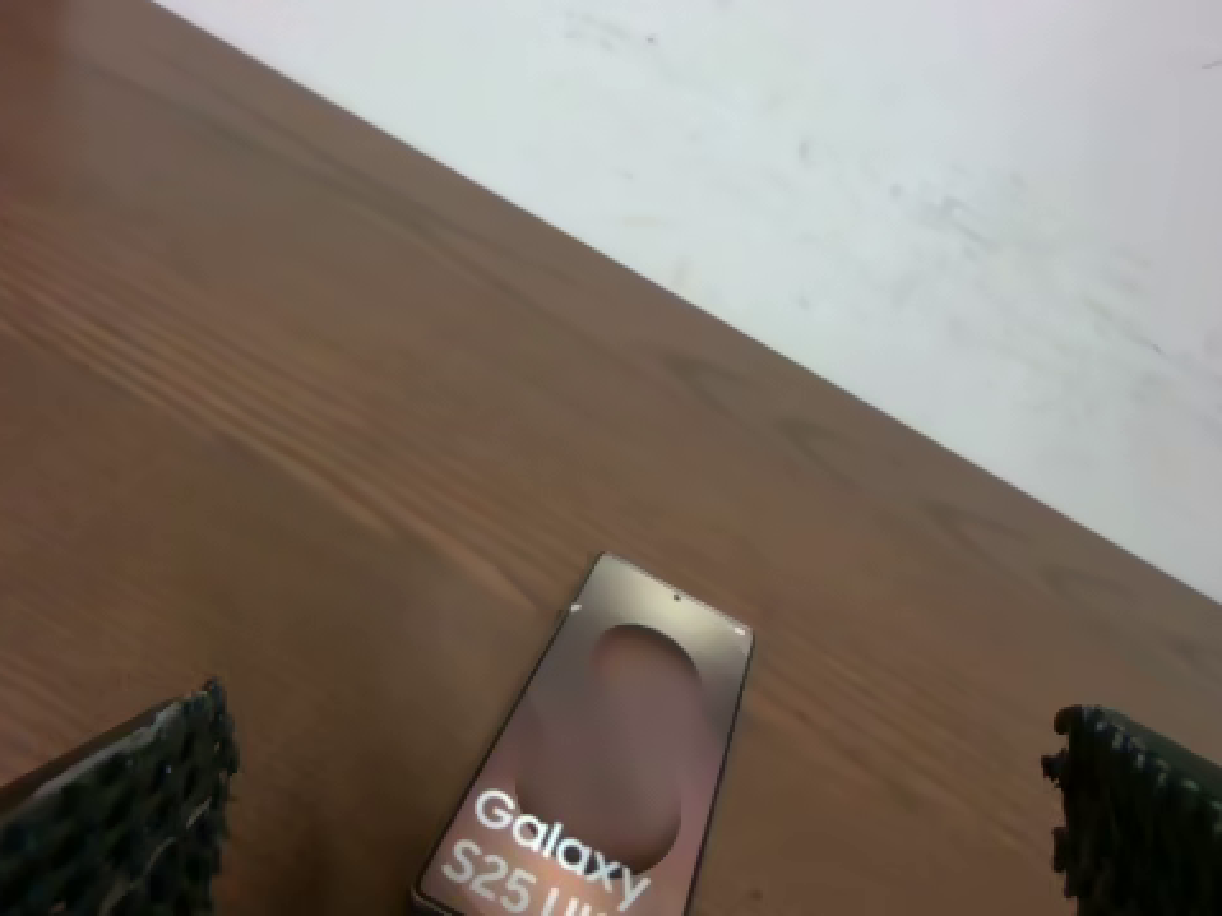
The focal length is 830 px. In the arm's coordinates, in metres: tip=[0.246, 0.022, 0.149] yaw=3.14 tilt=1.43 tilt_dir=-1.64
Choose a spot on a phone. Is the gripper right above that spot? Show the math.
Phone: at (572, 840)
Going straight down, the gripper lands: below the picture
Gap right in the picture ≈ 0.044 m
Gap up in the picture ≈ 0.079 m
Picture right, in the arm's axes = (cos(yaw), sin(yaw)) = (cos(3.14), sin(3.14)) = (-1.000, 0.002)
Picture up, in the arm's axes = (-sin(yaw), cos(yaw)) = (-0.002, -1.000)
Move = gap right × picture right + gap up × picture up = 0.044 × (-1.000, 0.002) + 0.079 × (-0.002, -1.000) = (-0.044, -0.079) m
New position = tip + move = (0.246, 0.022) + (-0.044, -0.079) = (0.202, -0.057) m
Length of the move = √((-0.044)² + (-0.079)²) = 0.090 m
Lined up (within 0.02 m)? 0.090 ≥ 0.02, so no
